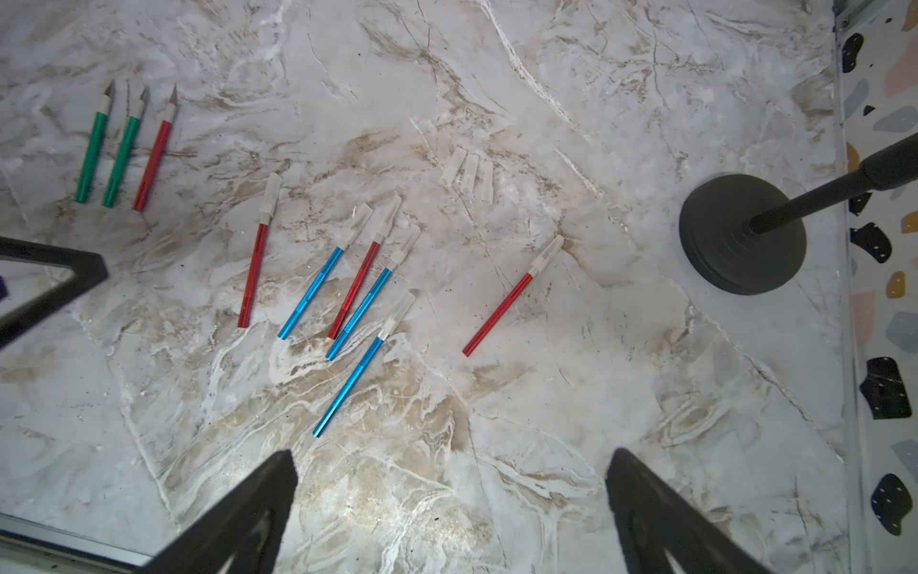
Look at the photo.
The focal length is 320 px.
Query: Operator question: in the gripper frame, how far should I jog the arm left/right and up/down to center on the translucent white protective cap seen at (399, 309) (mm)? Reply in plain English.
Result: The in-plane displacement from the gripper axis to the translucent white protective cap seen at (399, 309) amounts to 51 millimetres to the left and 64 millimetres down.
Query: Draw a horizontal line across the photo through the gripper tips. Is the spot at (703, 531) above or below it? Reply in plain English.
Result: The spot at (703, 531) appears below the gripper tips in the photo.
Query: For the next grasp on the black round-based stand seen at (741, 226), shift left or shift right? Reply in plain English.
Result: Looks like right.
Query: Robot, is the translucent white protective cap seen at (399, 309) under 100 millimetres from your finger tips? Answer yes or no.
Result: No
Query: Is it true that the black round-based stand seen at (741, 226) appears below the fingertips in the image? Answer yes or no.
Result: No.
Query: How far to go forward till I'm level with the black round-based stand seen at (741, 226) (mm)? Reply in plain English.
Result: The black round-based stand seen at (741, 226) is 240 millimetres ahead.
